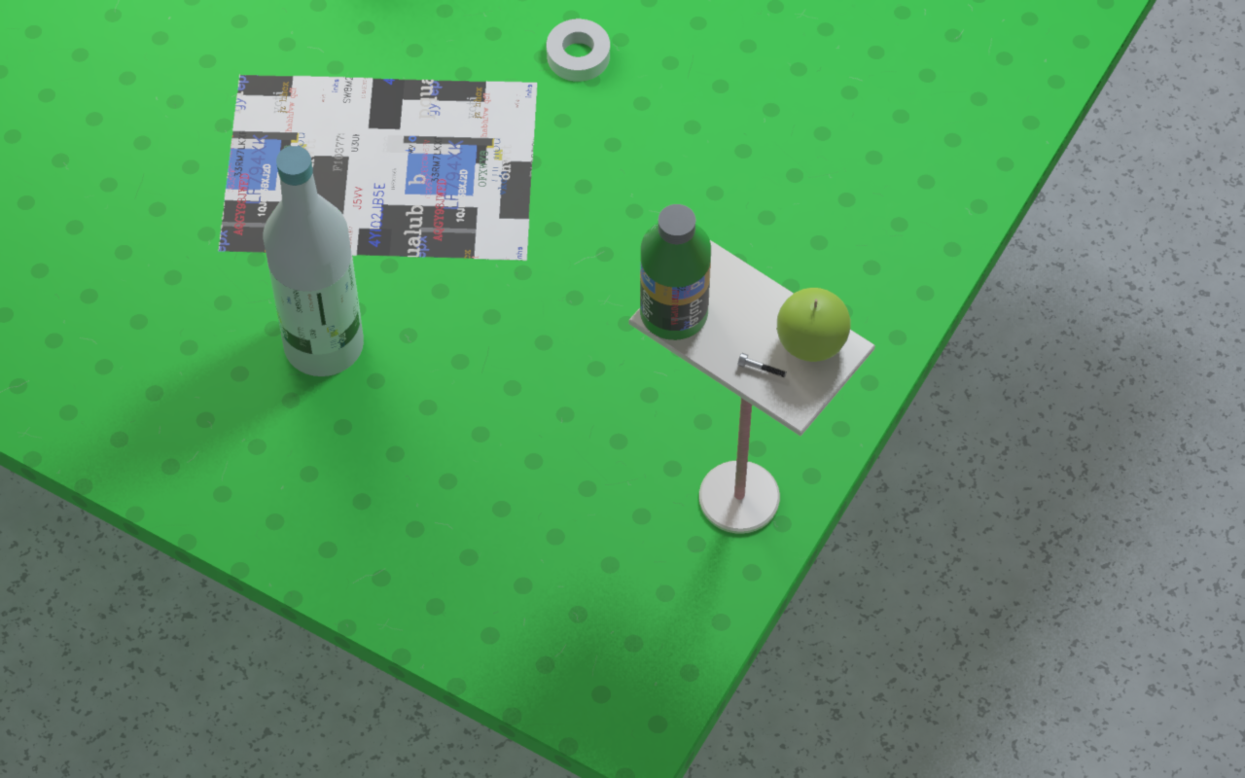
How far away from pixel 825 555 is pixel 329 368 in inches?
41.71

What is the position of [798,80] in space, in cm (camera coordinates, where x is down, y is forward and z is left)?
(-30.8, 297.9, -17.5)

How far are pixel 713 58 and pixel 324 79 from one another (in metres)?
0.389

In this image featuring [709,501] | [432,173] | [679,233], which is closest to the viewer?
[679,233]

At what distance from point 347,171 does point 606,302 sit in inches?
11.62

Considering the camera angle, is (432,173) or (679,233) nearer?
(679,233)

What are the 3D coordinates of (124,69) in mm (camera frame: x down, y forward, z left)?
(-319, 2985, 497)

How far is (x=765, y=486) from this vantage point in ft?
8.981

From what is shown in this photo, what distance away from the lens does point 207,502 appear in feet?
8.981

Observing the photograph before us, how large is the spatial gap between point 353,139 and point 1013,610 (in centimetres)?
114.9

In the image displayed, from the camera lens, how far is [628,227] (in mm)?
2891

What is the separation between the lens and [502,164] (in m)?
2.927

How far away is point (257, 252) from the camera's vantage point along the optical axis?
287.5cm

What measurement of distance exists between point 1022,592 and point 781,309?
1303 mm

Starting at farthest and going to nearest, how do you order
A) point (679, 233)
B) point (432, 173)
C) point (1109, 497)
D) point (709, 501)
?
point (1109, 497) → point (432, 173) → point (709, 501) → point (679, 233)

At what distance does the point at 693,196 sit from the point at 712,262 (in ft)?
1.295

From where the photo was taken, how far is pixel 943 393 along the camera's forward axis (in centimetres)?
380.4

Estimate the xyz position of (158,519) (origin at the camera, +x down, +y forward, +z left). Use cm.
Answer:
(11.9, 272.8, 42.4)

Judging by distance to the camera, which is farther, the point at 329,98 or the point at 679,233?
the point at 329,98

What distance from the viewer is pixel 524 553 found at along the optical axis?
271.1cm

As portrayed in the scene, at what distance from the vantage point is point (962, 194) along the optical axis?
2910mm

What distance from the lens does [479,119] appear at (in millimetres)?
2954

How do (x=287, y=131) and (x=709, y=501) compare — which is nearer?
(x=709, y=501)
